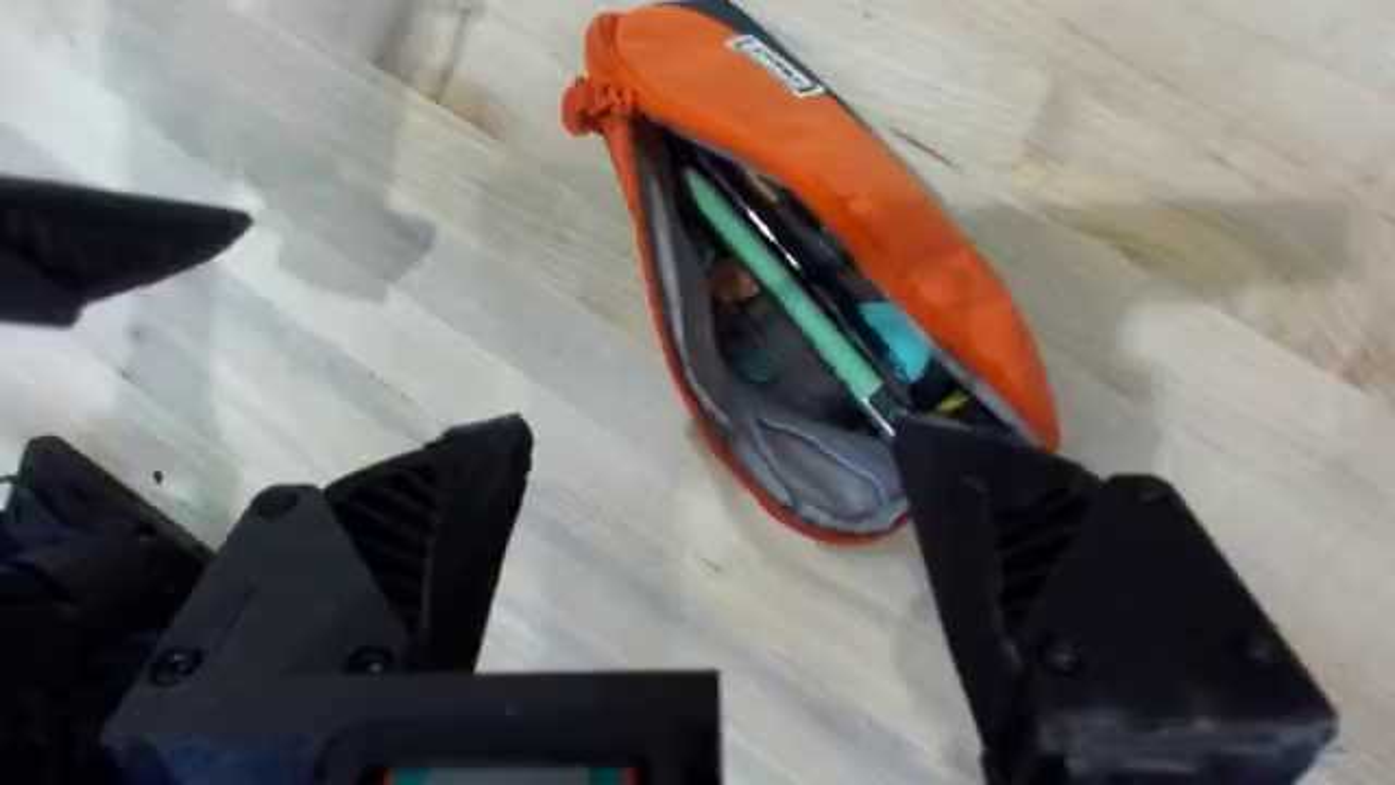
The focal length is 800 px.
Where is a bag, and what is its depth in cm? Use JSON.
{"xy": [840, 330], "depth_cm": 31.3}
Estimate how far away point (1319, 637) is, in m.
0.319
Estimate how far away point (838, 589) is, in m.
0.367
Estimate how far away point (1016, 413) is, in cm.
26.3
